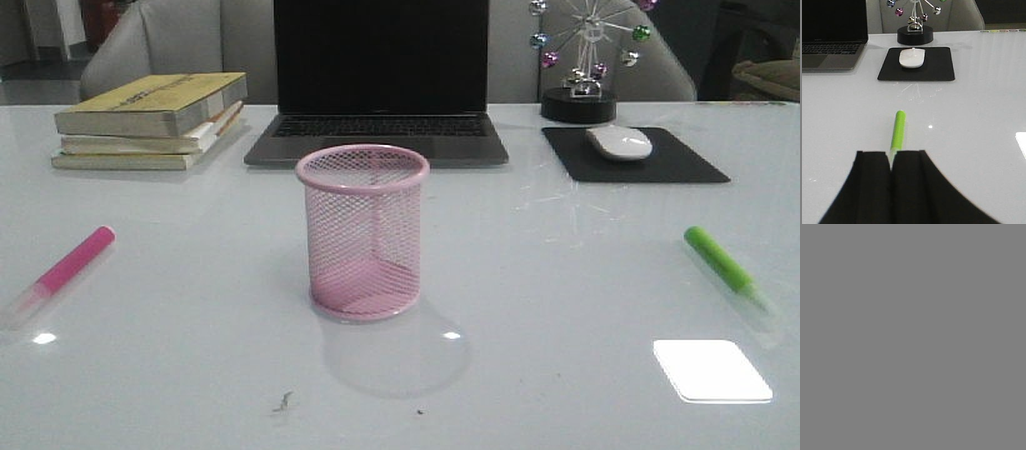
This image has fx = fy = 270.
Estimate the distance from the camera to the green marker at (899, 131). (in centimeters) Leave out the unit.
40.0

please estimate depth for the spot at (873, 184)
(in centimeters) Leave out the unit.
9.4

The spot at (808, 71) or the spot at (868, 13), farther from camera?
spot at (868, 13)

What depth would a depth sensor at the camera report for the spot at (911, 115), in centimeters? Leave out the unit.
45.8

